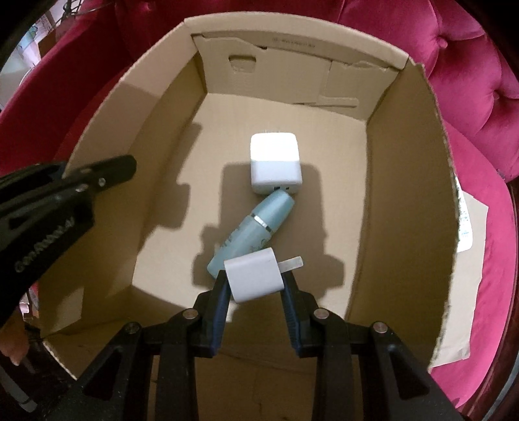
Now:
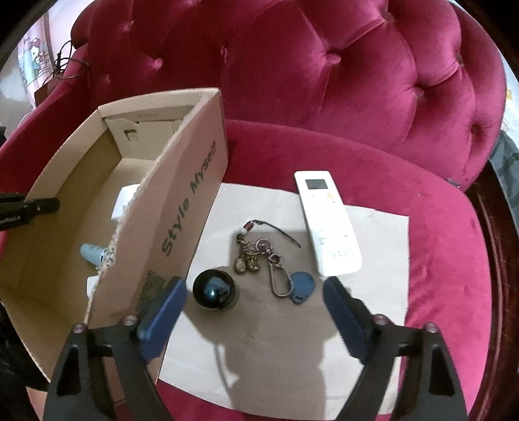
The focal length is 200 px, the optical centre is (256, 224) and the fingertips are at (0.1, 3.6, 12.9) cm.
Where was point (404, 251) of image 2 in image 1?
[483, 234]
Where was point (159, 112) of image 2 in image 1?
[316, 44]
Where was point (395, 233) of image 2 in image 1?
[480, 217]
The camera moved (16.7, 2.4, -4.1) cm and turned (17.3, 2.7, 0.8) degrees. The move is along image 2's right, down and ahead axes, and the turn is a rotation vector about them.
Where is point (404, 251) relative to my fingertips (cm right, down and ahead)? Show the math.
In image 1: (483, 234)
Lens distortion: too large to triangulate
Depth: about 19.6 cm
Right of the camera: about 18.3 cm
Down from the camera: about 3.4 cm
Offset = (right, down, depth) - fingertips = (18.3, 3.4, 19.6) - (0.1, 3.6, 12.9) = (18.2, -0.2, 6.7) cm
Is that point where the fingertips would close? no
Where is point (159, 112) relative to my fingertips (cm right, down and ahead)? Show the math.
In image 1: (316, 44)
Lens distortion: too large to triangulate
Depth: about 20.2 cm
Right of the camera: about -12.2 cm
Down from the camera: about -14.2 cm
Offset = (right, down, depth) - fingertips = (-12.2, -14.2, 20.2) - (0.1, 3.6, 12.9) = (-12.3, -17.8, 7.3) cm
Is that point where the fingertips would close? no
